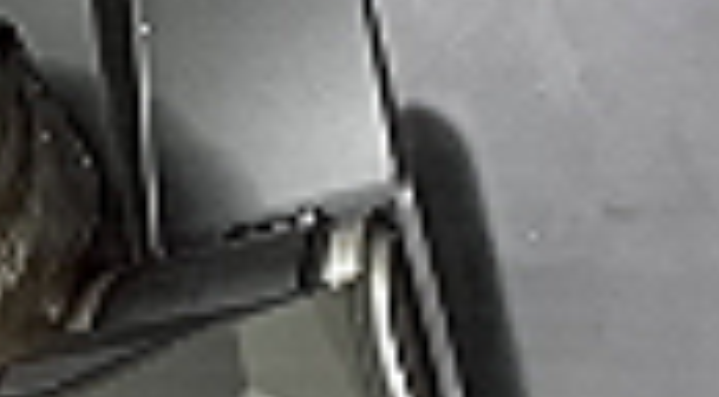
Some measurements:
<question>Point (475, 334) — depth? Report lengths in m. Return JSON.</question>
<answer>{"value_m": 0.387}</answer>
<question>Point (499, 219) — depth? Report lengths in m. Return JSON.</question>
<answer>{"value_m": 0.388}</answer>
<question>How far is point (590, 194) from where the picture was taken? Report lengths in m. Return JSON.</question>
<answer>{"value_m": 0.378}</answer>
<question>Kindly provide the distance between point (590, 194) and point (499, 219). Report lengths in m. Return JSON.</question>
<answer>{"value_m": 0.046}</answer>
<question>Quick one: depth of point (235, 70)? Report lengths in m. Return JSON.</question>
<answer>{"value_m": 0.507}</answer>
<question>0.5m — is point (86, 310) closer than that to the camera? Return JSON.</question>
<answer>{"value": true}</answer>
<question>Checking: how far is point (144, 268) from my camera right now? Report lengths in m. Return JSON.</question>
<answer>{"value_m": 0.377}</answer>
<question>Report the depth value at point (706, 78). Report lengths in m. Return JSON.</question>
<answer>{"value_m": 0.368}</answer>
